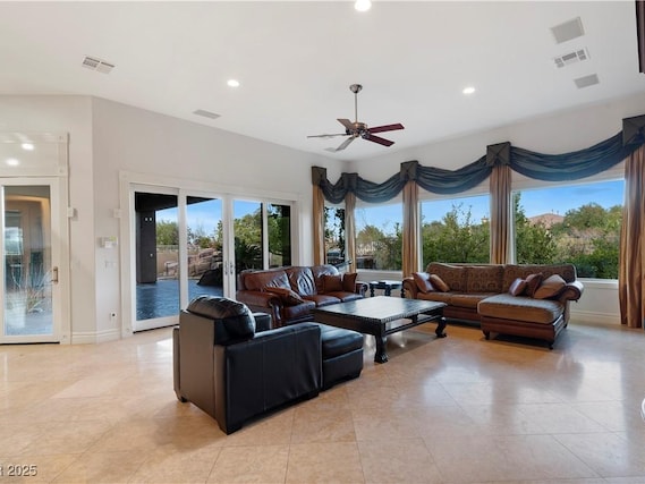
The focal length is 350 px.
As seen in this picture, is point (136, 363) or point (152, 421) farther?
point (136, 363)

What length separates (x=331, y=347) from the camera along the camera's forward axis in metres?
3.05

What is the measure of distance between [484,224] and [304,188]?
3.70 meters

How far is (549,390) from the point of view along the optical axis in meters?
2.90

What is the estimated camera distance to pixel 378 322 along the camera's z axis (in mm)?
3731

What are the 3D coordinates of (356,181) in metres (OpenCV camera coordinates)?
(0.81, -1.41, 8.09)

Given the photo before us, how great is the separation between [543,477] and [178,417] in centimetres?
244

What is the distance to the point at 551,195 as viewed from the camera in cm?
568

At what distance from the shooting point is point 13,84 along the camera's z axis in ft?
14.6

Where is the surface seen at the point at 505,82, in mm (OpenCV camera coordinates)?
(2320, -2026, 4306)

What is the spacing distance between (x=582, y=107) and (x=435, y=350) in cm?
441

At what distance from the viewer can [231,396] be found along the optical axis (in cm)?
237

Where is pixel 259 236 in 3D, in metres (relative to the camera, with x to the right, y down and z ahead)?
(-1.24, -0.11, 6.88)

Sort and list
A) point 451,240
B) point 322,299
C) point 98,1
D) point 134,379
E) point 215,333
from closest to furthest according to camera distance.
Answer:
point 215,333, point 98,1, point 134,379, point 322,299, point 451,240

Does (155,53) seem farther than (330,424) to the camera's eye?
Yes

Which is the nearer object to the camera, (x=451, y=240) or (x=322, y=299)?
(x=322, y=299)

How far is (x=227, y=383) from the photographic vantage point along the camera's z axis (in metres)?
2.34

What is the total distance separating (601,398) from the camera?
271 cm

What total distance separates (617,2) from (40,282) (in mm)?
7132

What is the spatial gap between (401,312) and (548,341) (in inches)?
71.0

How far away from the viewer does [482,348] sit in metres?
4.09

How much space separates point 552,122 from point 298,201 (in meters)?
4.78

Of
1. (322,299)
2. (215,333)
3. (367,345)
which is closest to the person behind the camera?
(215,333)
